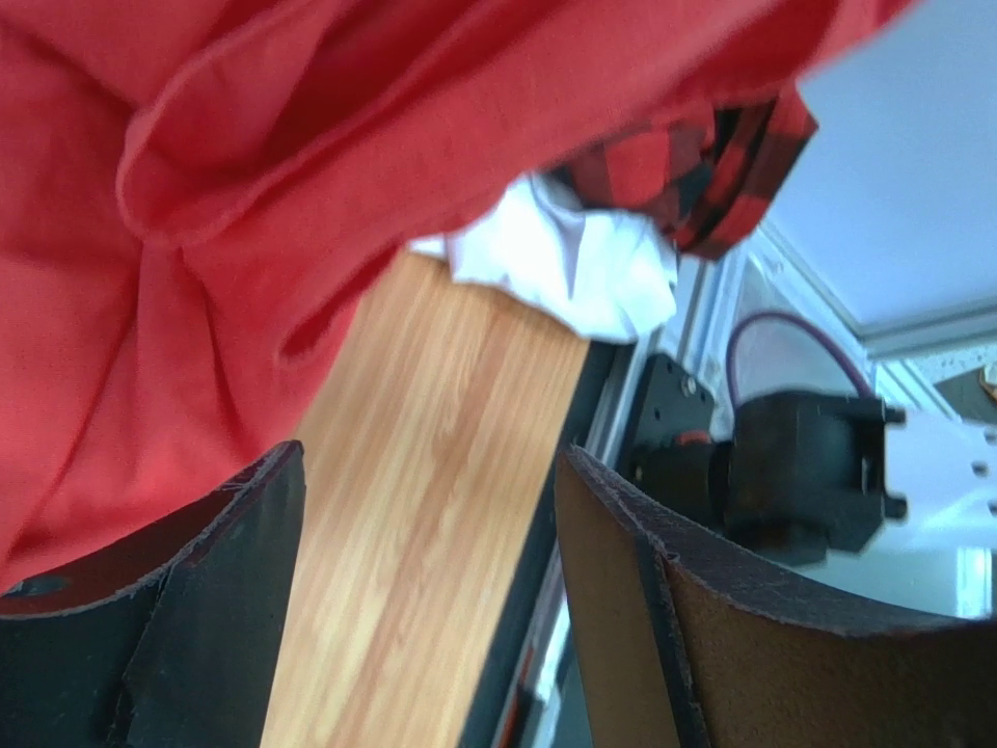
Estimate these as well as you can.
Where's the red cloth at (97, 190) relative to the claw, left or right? That's left.
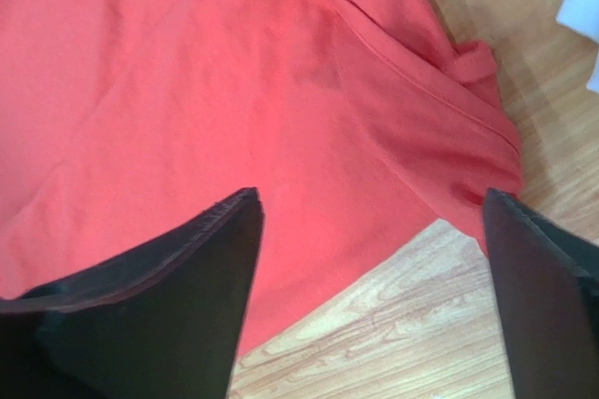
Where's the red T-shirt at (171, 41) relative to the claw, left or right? That's left.
